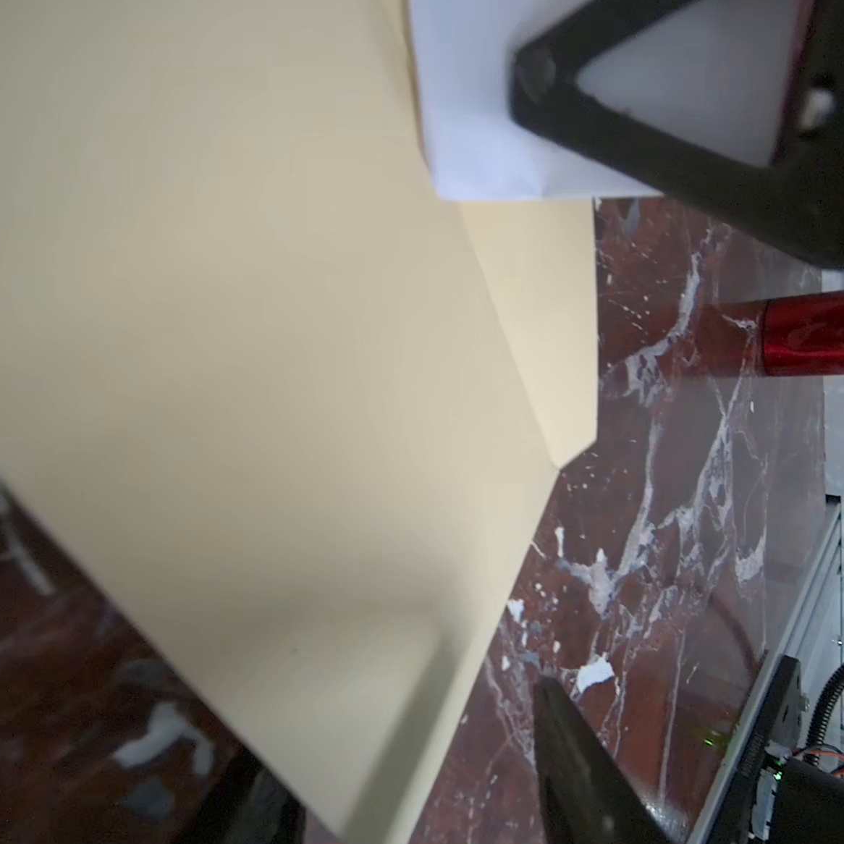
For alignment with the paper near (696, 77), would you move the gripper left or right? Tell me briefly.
Right, no doubt.
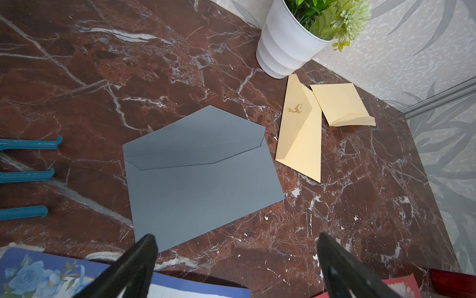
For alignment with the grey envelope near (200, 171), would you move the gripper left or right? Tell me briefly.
Left, no doubt.
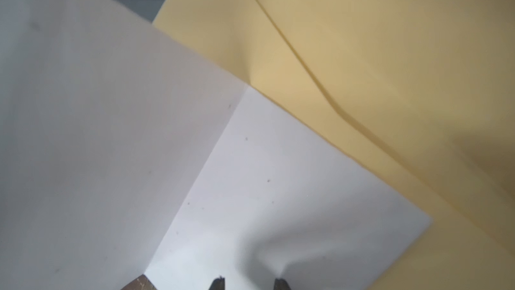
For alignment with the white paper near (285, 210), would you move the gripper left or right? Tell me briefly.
Right, no doubt.
